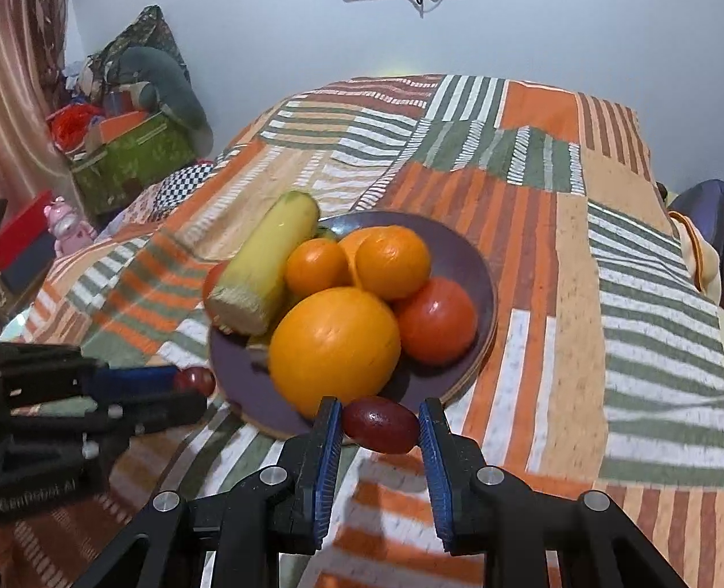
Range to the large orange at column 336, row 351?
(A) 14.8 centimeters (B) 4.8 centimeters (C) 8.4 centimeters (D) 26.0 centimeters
(A) 14.8 centimeters
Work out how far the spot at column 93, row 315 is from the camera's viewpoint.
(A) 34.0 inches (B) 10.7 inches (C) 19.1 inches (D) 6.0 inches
(B) 10.7 inches
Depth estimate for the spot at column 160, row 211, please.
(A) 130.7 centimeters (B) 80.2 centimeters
(B) 80.2 centimeters
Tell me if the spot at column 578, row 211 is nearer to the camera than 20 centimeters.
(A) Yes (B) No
(B) No
